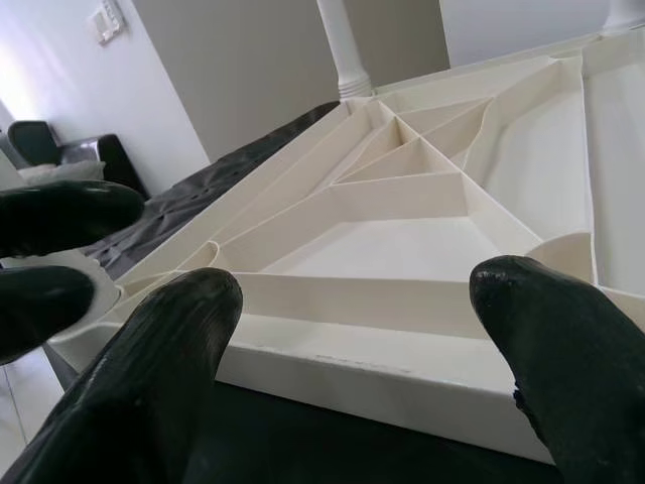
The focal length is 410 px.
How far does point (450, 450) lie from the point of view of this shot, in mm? Estimated at 125 mm.
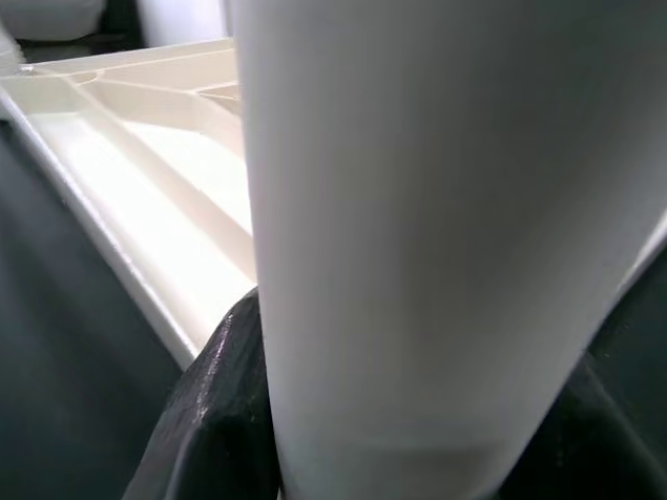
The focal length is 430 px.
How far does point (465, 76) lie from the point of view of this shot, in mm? Estimated at 41 mm.
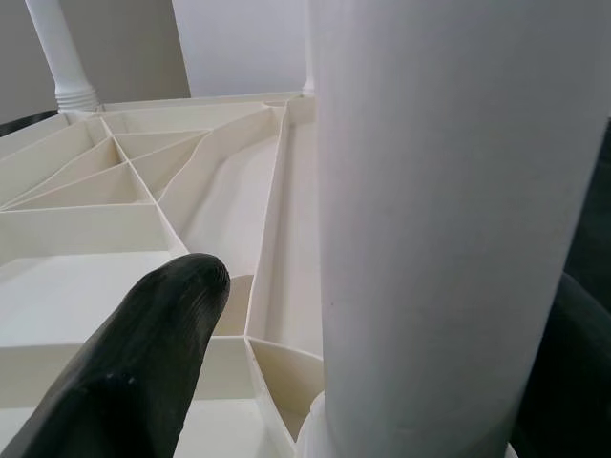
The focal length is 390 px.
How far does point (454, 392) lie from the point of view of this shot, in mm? Estimated at 56 mm.
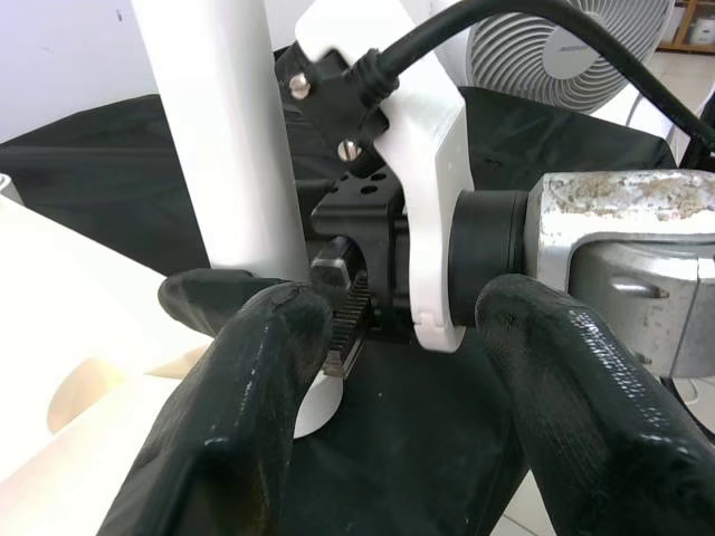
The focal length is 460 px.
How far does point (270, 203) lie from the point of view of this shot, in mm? Estimated at 153 mm.
